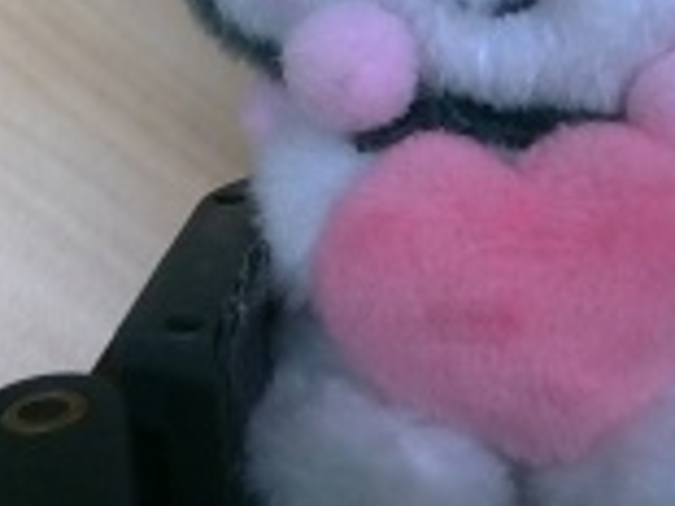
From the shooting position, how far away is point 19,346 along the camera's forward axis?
18.7cm

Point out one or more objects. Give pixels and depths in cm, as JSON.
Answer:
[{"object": "small plush toy", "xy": [520, 128], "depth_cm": 6.5}]

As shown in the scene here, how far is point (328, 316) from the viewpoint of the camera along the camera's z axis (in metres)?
0.067

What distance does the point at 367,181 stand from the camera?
6.5cm

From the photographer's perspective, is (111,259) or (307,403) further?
(111,259)

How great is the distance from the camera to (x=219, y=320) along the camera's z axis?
0.245ft

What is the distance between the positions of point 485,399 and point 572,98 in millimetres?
21

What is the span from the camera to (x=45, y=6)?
0.186m

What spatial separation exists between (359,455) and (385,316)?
10mm

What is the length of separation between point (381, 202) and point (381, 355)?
0.010 m

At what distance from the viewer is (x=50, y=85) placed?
186 mm

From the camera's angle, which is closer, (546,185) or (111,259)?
(546,185)

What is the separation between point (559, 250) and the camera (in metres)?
0.060

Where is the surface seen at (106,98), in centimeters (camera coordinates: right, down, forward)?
(-4.4, -3.0, 18.6)

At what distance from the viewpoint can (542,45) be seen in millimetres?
62

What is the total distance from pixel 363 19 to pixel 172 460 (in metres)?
0.036

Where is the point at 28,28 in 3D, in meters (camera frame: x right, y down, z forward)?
(-0.059, -0.043, 0.186)
